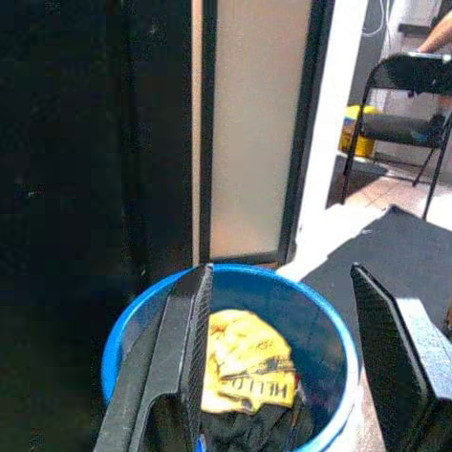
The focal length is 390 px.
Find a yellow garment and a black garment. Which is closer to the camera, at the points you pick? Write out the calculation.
Yellow garment: pixel (248, 365), depth: about 57.4 cm
Black garment: pixel (264, 435), depth: about 50.9 cm
Comparison: 50.9 < 57.4
Closer: black garment
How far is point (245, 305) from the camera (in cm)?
61.9
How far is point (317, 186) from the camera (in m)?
1.420
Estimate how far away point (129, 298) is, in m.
0.554
